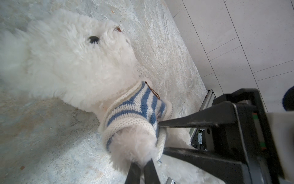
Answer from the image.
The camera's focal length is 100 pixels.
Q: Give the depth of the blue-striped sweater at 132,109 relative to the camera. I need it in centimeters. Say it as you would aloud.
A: eleven centimetres
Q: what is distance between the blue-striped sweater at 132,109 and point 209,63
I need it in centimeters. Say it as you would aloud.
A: fifty-eight centimetres
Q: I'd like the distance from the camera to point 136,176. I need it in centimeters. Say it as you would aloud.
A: six centimetres
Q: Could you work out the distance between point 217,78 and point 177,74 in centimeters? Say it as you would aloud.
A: thirty centimetres
